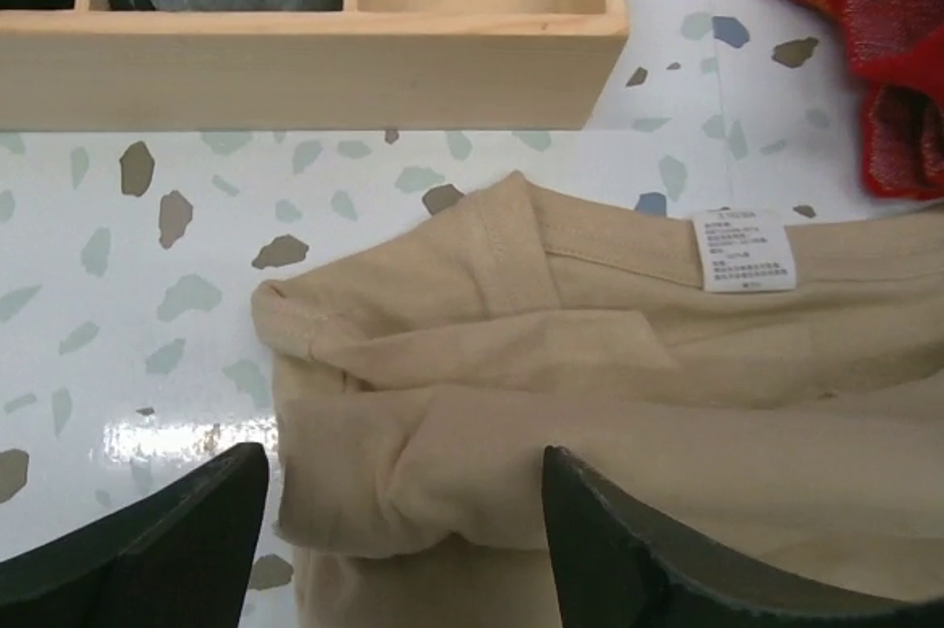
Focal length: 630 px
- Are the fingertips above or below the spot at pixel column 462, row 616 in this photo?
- Above.
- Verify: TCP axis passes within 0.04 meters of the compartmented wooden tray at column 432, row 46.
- No.
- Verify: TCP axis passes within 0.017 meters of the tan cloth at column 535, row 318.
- No.
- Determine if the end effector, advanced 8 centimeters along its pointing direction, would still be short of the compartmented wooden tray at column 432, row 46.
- Yes.
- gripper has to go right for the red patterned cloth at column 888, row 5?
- Yes.
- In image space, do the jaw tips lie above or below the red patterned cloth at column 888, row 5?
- Below.
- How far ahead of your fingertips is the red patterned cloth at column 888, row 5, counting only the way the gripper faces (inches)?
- Around 5 inches.
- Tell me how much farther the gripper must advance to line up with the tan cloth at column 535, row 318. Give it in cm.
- Around 6 centimeters.
